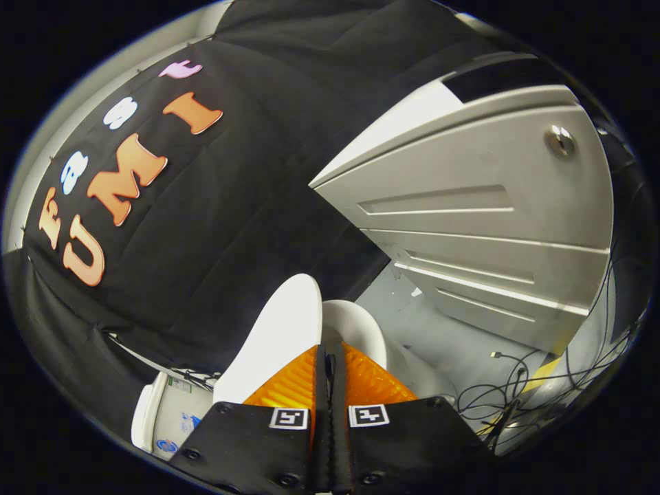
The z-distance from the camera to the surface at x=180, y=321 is 90.9 cm.
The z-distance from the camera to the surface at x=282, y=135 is 89.0 cm.
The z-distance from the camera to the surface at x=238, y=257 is 96.1 cm.
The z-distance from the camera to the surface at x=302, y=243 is 105.4 cm.
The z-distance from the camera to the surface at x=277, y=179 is 93.9 cm.
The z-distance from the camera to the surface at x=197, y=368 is 100.6 cm.
